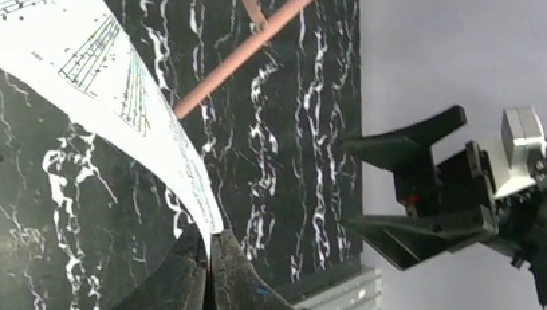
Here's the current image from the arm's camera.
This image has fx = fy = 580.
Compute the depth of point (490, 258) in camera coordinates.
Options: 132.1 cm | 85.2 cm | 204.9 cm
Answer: 85.2 cm
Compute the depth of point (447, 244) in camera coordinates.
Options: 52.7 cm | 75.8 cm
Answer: 52.7 cm
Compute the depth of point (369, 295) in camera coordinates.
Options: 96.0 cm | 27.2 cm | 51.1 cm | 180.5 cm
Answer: 96.0 cm
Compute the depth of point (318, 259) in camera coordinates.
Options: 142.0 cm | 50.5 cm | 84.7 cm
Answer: 84.7 cm
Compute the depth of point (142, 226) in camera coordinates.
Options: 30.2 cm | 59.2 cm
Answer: 59.2 cm
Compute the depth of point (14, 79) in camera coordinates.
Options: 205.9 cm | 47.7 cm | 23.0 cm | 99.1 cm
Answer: 47.7 cm
